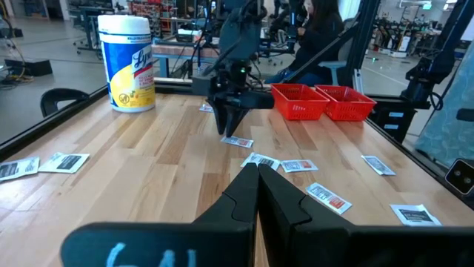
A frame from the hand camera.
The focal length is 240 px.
Report the longest visible dimension of the wipes canister. Measure in centimeters.
Answer: 21.0 cm
Set the gripper width for the wipes canister: how wide is it? Measure in centimeters.
Answer: 10.3 cm
